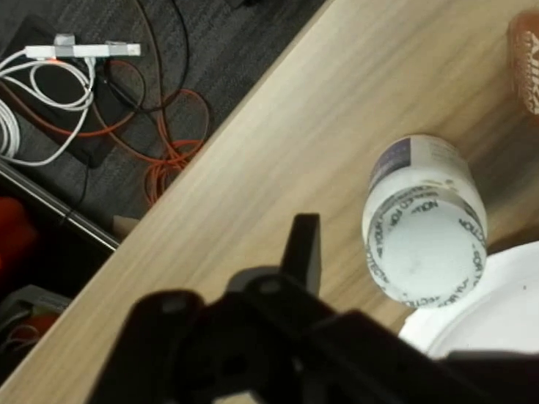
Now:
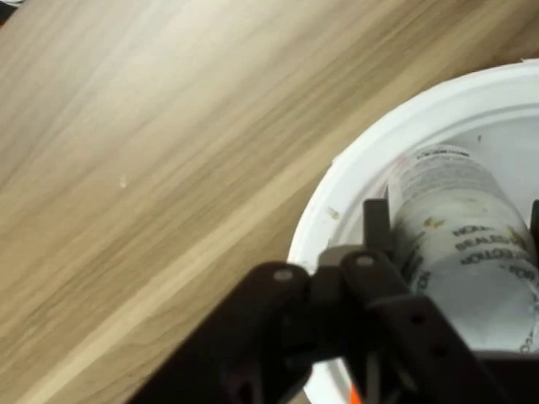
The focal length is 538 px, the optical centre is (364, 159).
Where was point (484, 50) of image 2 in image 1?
[519, 217]
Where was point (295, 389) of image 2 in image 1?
on the gripper
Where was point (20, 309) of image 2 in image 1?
out of view
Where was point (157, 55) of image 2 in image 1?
[254, 243]
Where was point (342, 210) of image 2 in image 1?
hidden
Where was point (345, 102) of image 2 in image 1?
hidden
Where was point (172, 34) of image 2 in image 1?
[265, 227]
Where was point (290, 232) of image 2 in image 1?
hidden
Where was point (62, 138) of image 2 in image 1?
hidden
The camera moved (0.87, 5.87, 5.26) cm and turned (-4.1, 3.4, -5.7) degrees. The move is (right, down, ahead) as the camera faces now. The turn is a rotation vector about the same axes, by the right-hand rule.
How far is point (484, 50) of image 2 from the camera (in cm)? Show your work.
In image 1: (519, 217)
Lens distortion: small
Corrected for the turn = (519, 217) rotated by (4.1, -3.4, 5.7) degrees = (480, 191)
Parallax in y = 191 - 50 = 141 px
Pixels from centre = 191 - 159 = 32 px
Depth = (focal length · move down - pixels from centre · move ahead) / parallax = (538 · 5.87 - 32 · 5.26) / 141 = (3158.06 - 168.32) / 141 = 2989.74 / 141 = 21.2 cm
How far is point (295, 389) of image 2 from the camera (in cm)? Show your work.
In image 1: it moves with the camera, so can't triangulate
Depth by eye ≈ 11.8 cm
